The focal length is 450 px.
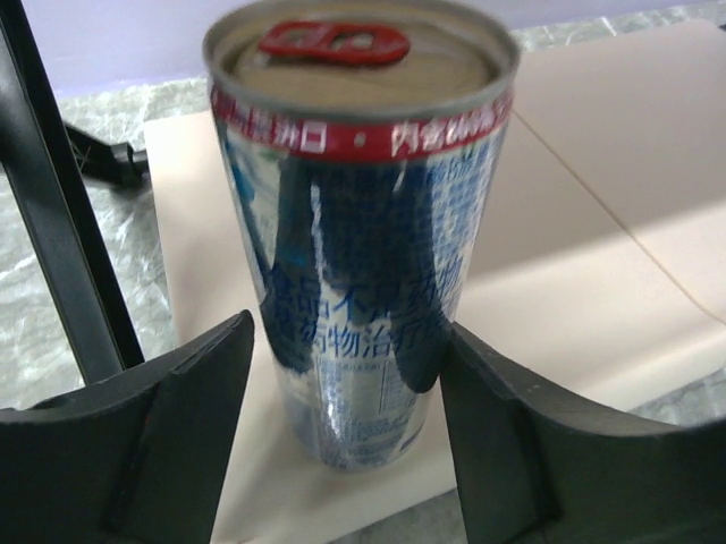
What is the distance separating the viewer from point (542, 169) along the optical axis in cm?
26.0

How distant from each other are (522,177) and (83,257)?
0.727 ft

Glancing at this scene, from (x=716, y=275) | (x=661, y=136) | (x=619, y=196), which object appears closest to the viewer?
(x=716, y=275)

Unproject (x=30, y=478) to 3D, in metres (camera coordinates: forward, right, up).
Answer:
(0.053, -0.040, -0.025)

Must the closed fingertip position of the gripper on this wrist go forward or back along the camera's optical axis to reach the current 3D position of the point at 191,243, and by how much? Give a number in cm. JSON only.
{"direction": "forward", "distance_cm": 6.9}

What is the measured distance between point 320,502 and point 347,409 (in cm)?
4.9

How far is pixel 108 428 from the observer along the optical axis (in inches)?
2.63

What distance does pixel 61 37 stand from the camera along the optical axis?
312 millimetres

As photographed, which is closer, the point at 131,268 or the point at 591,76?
the point at 131,268

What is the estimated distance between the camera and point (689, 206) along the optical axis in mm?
245

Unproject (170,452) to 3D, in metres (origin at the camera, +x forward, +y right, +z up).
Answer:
(0.088, -0.038, -0.036)

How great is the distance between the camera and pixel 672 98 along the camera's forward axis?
309 millimetres

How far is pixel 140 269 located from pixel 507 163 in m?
0.22

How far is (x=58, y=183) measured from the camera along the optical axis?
120 mm

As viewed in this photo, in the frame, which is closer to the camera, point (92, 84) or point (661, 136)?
point (661, 136)

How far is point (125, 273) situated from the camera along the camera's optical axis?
23.8 centimetres

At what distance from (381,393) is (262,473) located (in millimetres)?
66

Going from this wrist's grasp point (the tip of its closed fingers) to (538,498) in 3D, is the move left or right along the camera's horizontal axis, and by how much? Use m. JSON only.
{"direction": "right", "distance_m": 0.032}

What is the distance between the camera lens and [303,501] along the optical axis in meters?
0.15

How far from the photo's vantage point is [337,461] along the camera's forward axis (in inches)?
6.01

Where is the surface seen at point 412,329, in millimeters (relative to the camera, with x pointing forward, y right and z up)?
(109, 12, -13)

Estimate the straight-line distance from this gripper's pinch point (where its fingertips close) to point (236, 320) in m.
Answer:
0.04

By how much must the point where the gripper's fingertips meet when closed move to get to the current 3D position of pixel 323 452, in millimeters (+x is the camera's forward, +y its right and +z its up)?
(2, -7, -43)

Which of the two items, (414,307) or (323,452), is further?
(323,452)

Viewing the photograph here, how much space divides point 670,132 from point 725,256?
0.11m

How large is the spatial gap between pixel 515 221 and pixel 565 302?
52 millimetres

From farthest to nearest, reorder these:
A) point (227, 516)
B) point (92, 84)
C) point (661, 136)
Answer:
point (92, 84) > point (661, 136) > point (227, 516)
